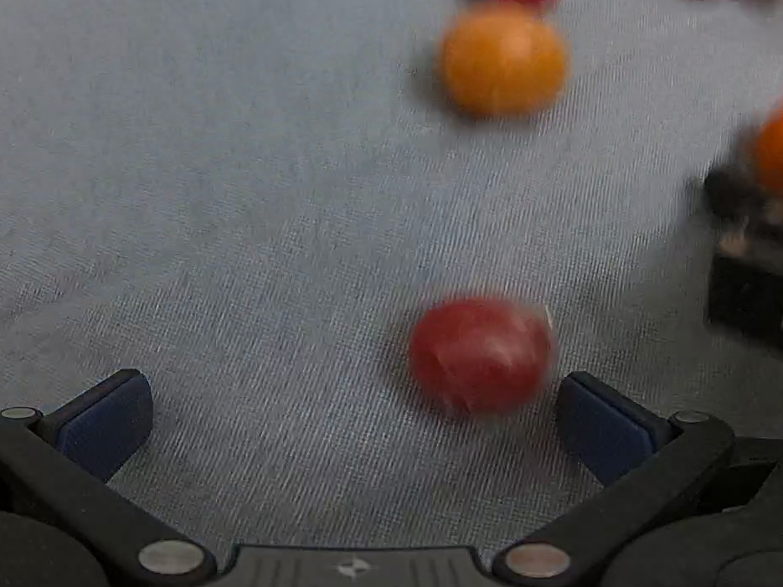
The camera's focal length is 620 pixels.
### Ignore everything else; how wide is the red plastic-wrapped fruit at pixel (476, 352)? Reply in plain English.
Close to 3.2 centimetres.

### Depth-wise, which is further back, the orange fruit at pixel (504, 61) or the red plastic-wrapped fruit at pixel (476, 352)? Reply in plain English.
The orange fruit, I'd say.

